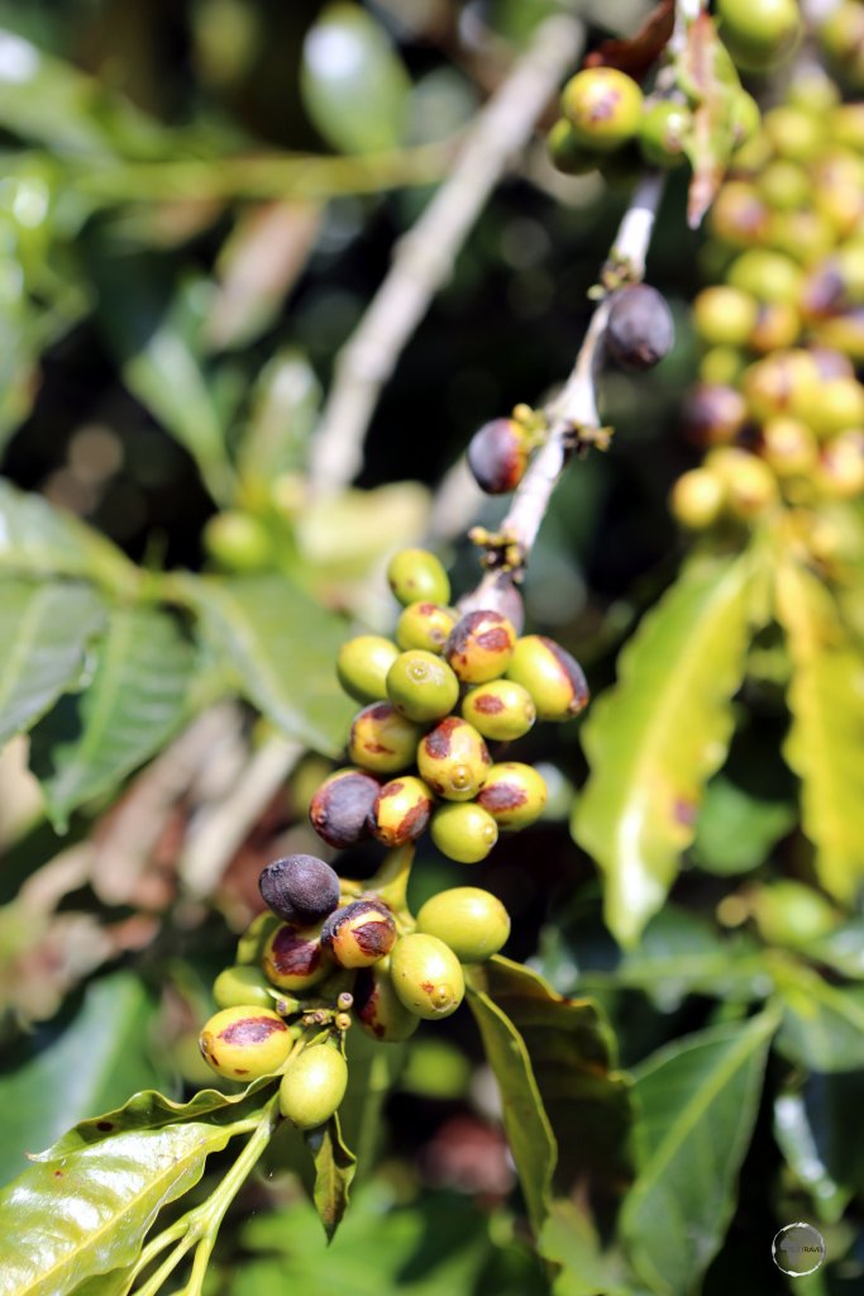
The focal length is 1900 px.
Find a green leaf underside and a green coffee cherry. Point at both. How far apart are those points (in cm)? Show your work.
Green leaf underside: pixel (662, 737), depth ≈ 39.5 cm
Green coffee cherry: pixel (467, 922), depth ≈ 30.1 cm
Gap in the image plane ≈ 4.9 cm
Depth gap = 39.5 − 30.1 = 9.4 cm
Distance = √(gap in the image plane² + depth gap²) = √(4.9² + 9.4²) = 10.6 cm
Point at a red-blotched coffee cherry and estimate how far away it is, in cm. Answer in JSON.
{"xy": [246, 1042], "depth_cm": 29.1}
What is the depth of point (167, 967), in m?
0.441
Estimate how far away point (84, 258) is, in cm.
52.7
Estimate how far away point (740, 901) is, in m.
0.448
